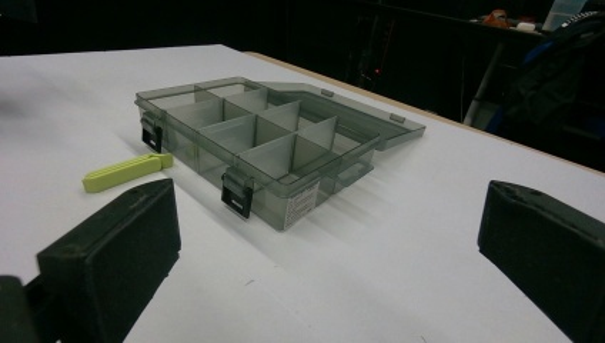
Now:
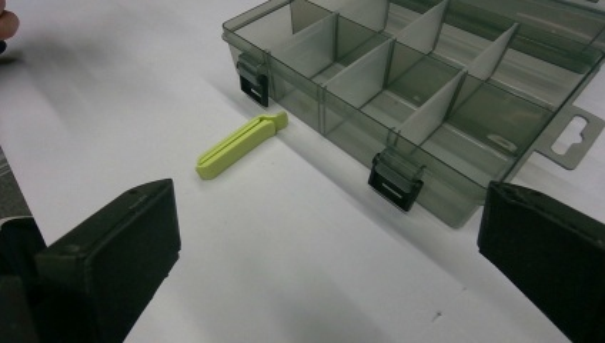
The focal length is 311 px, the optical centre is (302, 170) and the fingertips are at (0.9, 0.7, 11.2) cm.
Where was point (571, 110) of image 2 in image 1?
[355, 159]
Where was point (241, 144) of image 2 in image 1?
[129, 169]
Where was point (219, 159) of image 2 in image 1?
[106, 175]
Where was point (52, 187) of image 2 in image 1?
out of view
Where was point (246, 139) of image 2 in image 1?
[134, 166]
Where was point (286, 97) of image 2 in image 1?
[177, 150]
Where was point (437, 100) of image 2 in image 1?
[275, 147]
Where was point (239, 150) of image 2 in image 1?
[125, 174]
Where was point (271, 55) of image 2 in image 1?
[167, 112]
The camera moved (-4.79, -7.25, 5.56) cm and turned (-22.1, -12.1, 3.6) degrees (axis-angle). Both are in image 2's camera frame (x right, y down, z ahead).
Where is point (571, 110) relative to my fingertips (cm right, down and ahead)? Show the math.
Same point in image 1: (355, 159)
Lens distortion: small
Without the rotation = (355, 159) rotated by (22.1, 12.1, -3.6) degrees = (431, 19)
Shift in x = 431 - 571 = -140 px
Pixels from centre = 431 - 302 = 129 px
Depth = (focal length * move right - pixels from centre * move ahead) / shift = (311 * (-4.79) - 129 * 5.56) / (-140) = (-1489.69 - 717.24) / (-140) = -2206.93 / (-140) = 15.8 cm
Right of the camera = (x - centre x) * depth / focal length = (571 - 302) * 15.8 / 311 = 13.7 cm
Down from the camera = (y - centre y) * depth / focal length = (110 - 170) * 15.8 / 311 = -3.0 cm
From the fingertips = (right, down, depth) - fingertips = (13.7, -3.0, 15.8) - (0.9, 0.7, 11.2) = (12.8, -3.7, 4.6) cm
If I closed now, would that point be between the fingertips? no
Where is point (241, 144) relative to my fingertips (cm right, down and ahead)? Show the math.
Same point in image 1: (129, 169)
Lens distortion: small
Without the rotation = (129, 169) rotated by (22.1, 12.1, -3.6) degrees = (195, 57)
Shift in y = 57 - 144 = -87 px
Pixels from centre = 57 - 170 = -113 px
Depth = (focal length * move down - pixels from centre * move ahead) / shift = (311 * (-7.25) - (-113) * 5.56) / (-87) = (-2254.75 - (-628.28)) / (-87) = -1626.47 / (-87) = 18.7 cm
Right of the camera = (x - centre x) * depth / focal length = (241 - 302) * 18.7 / 311 = -3.7 cm
Down from the camera = (y - centre y) * depth / focal length = (144 - 170) * 18.7 / 311 = -1.6 cm
From the fingertips = (right, down, depth) - fingertips = (-3.7, -1.6, 18.7) - (0.9, 0.7, 11.2) = (-4.6, -2.3, 7.5) cm
If I closed now, would that point be between the fingertips? no
